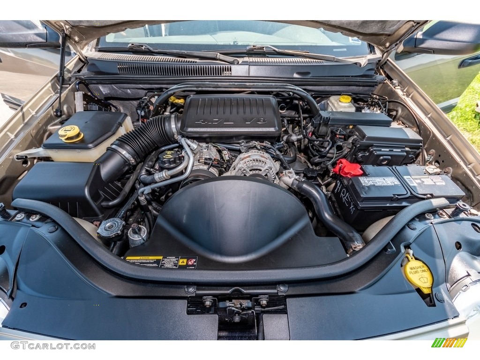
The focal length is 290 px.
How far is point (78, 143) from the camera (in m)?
0.785
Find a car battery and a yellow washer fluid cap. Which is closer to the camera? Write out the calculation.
Car battery: at (388, 192), depth ≈ 71.5 cm
Yellow washer fluid cap: at (418, 274), depth ≈ 56.3 cm
Comparison: 56.3 < 71.5
Answer: yellow washer fluid cap
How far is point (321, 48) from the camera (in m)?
1.058
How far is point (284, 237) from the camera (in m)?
0.678
